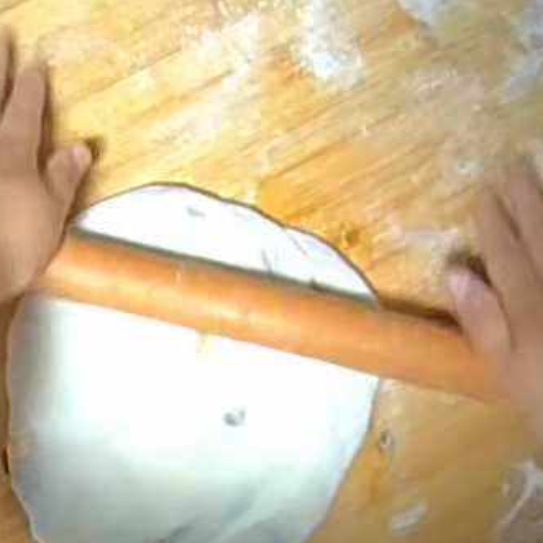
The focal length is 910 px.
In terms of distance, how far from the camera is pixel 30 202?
1.325 feet

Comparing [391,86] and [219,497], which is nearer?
[219,497]

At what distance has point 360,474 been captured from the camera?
47.1 cm

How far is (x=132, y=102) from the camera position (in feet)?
1.610

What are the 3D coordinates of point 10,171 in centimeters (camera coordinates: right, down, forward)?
(-12.2, -4.7, 41.8)

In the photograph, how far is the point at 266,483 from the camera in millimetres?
459

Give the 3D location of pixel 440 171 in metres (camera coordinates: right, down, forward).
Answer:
(0.090, -0.054, 0.497)

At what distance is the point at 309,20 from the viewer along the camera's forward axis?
50.6 cm

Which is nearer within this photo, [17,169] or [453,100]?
[17,169]

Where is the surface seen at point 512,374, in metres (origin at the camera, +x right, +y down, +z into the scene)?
(0.110, 0.048, 0.432)

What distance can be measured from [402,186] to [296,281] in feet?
0.259

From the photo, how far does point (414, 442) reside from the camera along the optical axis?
478 millimetres

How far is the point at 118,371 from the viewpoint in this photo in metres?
0.459

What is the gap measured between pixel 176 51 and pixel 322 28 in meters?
0.082

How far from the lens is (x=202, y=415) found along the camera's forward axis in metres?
0.460

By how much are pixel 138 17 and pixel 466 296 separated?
9.04 inches

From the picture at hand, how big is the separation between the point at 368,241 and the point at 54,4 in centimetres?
21.5

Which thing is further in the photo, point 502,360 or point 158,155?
point 158,155

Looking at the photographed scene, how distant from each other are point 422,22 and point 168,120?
0.150 metres

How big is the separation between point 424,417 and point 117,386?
0.158 meters

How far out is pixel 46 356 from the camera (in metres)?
0.456
